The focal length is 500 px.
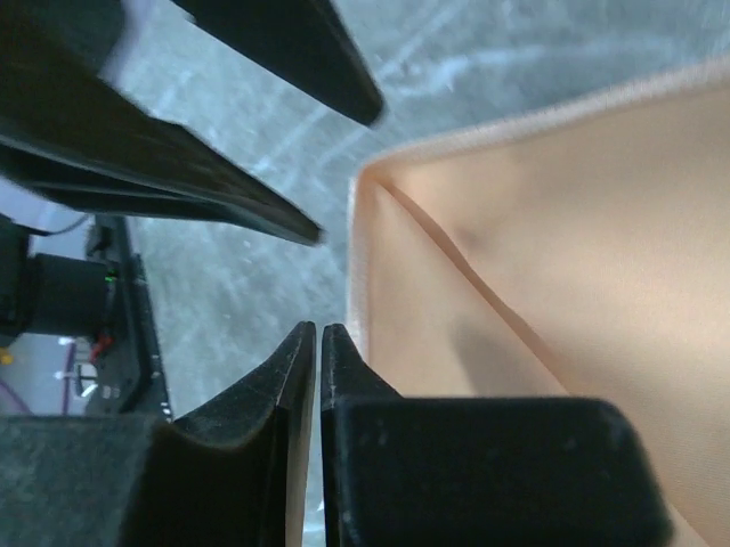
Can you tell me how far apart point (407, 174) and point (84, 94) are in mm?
145

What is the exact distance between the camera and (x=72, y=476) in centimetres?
3.0

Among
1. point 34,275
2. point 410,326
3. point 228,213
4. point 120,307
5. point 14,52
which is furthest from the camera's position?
point 120,307

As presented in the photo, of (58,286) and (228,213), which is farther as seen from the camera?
(58,286)

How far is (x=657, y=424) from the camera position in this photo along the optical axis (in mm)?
136

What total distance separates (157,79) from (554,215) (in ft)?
1.334

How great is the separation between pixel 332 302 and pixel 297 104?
12.4 cm

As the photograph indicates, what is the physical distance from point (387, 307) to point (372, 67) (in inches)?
4.72

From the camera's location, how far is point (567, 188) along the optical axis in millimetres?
165

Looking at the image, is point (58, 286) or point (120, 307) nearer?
point (58, 286)

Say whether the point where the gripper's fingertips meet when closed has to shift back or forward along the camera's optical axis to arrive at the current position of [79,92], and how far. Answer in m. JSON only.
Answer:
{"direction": "back", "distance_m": 0.066}

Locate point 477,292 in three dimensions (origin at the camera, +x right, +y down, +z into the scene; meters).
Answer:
(0.040, 0.007, 0.180)

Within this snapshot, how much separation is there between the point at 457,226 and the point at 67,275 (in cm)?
31.0

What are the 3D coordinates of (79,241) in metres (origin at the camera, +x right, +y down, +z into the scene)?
(-0.294, -0.033, 0.491)

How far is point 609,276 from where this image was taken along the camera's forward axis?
15.1 centimetres

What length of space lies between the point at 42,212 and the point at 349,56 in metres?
0.624

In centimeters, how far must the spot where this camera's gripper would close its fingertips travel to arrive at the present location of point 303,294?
10.1

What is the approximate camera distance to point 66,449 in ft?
0.102

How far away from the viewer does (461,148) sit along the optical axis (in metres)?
0.197

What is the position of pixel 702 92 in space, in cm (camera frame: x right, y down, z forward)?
(9.5, -5.1, 14.4)

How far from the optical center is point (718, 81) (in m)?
0.142

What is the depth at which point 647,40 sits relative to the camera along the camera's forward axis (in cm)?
15.7

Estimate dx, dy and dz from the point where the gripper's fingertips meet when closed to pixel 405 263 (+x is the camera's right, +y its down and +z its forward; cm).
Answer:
(3.0, -2.2, 5.7)

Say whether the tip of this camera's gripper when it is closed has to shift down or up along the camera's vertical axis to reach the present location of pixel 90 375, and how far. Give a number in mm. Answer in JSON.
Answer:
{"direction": "down", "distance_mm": 68}

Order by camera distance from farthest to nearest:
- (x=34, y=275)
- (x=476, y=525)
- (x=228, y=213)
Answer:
(x=34, y=275)
(x=228, y=213)
(x=476, y=525)

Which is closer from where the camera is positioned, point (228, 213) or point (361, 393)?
point (361, 393)

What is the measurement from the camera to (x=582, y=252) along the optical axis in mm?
158
